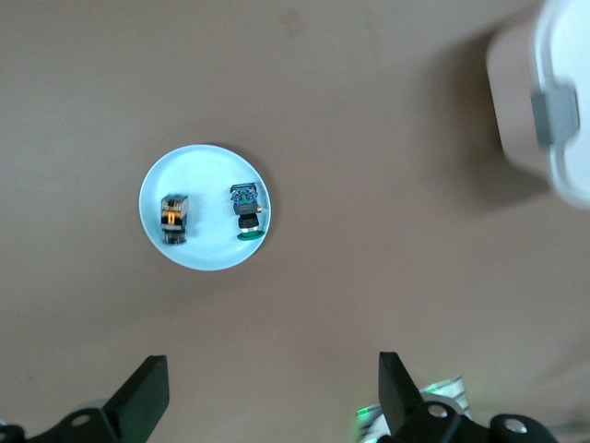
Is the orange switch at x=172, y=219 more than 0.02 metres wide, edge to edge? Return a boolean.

true

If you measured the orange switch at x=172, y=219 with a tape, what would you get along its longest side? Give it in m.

0.070

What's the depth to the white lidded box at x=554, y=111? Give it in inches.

13.9

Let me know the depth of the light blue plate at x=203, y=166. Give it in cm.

50.3

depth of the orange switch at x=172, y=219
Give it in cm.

49.1

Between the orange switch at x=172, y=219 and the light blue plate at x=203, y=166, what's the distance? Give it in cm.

8.5

